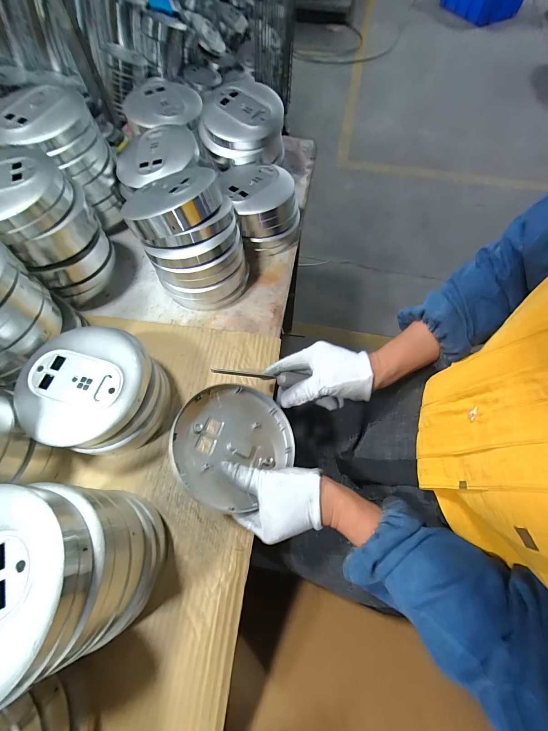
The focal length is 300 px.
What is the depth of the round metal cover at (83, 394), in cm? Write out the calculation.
Edges: (14, 386), (148, 386)
Actual size ≈ 14.6 cm
Size in pixels = 148 - 14 = 134 px
Depth = focal length × actual size / size in pixels = 300 × 14.6 / 134 = 32.7 cm
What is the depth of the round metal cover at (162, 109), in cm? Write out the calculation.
Edges: (122, 106), (202, 106)
Actual size ≈ 14.4 cm
Size in pixels = 202 - 122 = 80 px
Depth = focal length × actual size / size in pixels = 300 × 14.4 / 80 = 54.0 cm
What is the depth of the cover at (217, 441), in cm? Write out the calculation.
Edges: (230, 383), (230, 514)
Actual size ≈ 14.5 cm
Size in pixels = 514 - 383 = 131 px
Depth = focal length × actual size / size in pixels = 300 × 14.5 / 131 = 33.2 cm
